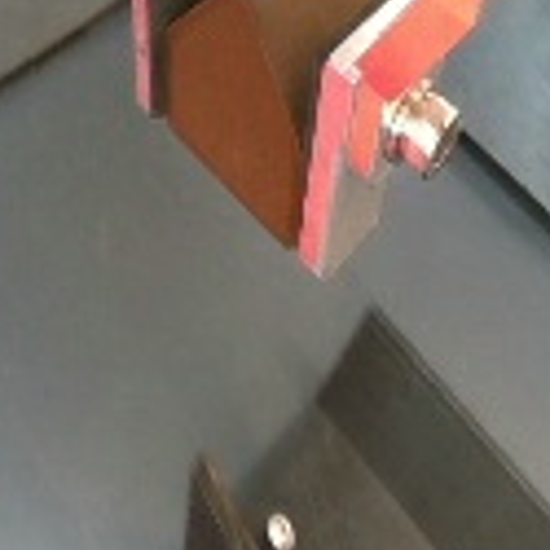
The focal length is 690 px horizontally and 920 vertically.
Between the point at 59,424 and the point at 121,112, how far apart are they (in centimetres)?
13.8

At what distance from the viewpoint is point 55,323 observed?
1.003 ft

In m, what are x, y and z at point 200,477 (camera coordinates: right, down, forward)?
(-0.023, 0.047, 0.212)

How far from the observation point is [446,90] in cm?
38.3

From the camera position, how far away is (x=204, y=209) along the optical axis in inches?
13.60

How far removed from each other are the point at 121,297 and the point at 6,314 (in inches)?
2.06

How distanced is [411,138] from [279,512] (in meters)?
0.190

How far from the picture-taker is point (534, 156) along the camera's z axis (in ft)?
1.199

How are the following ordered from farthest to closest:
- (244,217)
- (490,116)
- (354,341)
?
1. (490,116)
2. (244,217)
3. (354,341)

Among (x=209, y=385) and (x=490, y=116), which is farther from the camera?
(x=490, y=116)

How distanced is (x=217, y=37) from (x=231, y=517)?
12.3cm

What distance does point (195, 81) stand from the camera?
5.63 inches

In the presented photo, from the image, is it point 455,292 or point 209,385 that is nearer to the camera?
point 209,385

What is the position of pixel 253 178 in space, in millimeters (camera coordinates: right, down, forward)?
(-5, -15, 141)

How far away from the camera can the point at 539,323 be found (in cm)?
34.7

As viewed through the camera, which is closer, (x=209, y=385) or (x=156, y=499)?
(x=156, y=499)

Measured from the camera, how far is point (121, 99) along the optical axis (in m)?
0.368

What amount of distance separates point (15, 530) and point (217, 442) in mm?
87

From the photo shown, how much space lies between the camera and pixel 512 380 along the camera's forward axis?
331mm

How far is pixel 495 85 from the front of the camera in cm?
37.4

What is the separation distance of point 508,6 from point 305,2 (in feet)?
0.898

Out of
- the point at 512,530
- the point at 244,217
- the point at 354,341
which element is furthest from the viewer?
the point at 244,217

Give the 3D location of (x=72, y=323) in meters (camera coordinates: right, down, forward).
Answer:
(-0.092, 0.017, 0.307)
